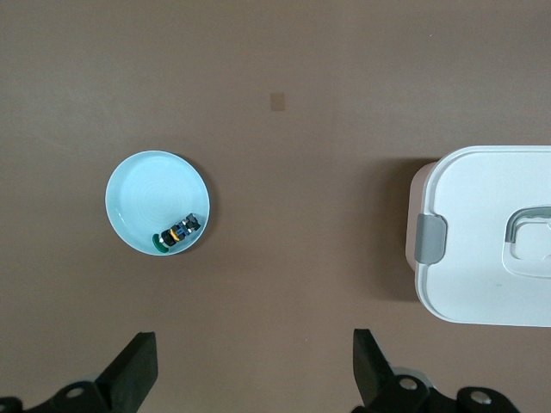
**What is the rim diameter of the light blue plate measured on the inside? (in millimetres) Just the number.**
174

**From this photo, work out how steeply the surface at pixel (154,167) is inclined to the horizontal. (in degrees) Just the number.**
2

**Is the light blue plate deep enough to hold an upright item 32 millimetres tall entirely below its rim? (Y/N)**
N.

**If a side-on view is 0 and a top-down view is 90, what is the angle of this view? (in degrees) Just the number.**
81

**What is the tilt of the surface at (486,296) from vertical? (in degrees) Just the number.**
90

